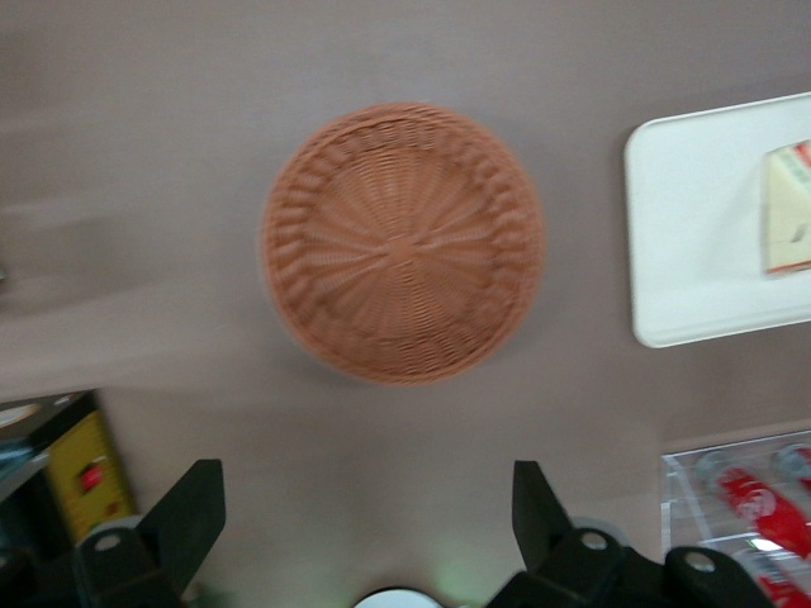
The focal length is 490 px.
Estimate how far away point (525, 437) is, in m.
0.63
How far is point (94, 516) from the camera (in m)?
0.55
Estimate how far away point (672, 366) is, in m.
0.62
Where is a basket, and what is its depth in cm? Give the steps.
Pixel: (402, 241)
Opposite edges: (261, 243), (544, 243)
Apparent size = 544 − 261 = 283 px
Real size ≈ 29.0 cm
Depth = focal length × real size ÷ apparent size = 490 × 29.0 ÷ 283 = 50.2 cm
